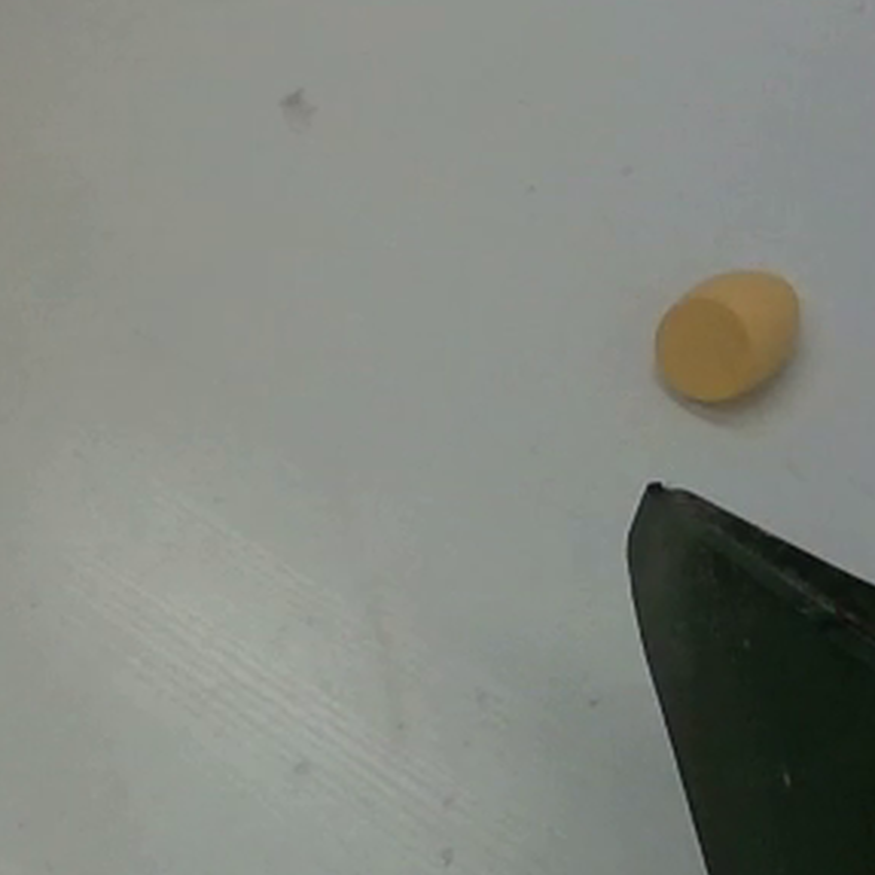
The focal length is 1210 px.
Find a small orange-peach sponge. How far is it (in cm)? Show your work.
Location: (730, 339)
Edge pixels: (659, 371), (798, 302)
Size in the image = sqrt((798 - 659)^2 + (371 - 302)^2) = 155 px
True size: about 5.2 cm
Depth = focal length * true size / size in the image = 1210 * 5.2 / 155 = 40.6 cm
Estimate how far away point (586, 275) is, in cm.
46.0
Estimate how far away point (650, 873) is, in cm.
36.1
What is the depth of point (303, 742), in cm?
39.3
